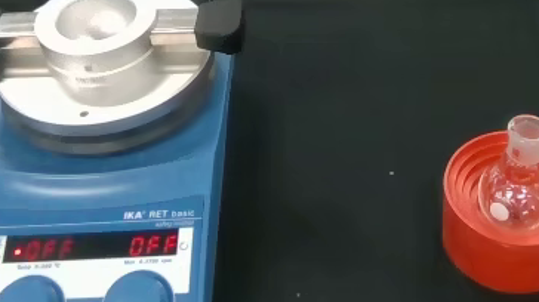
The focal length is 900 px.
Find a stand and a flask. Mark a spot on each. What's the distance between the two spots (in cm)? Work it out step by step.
Stand: at (514, 261), depth ≈ 55.5 cm
Flask: at (519, 185), depth ≈ 56.7 cm
Difference across the image ≈ 4.4 cm
Depth difference = 56.7 − 55.5 = 1.2 cm
Straight-line distance = √(difference across the image² + depth difference²) = √(4.4² + 1.2²) = 4.6 cm
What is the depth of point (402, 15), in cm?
78.7
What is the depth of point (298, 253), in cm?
59.8
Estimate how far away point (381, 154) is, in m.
0.665
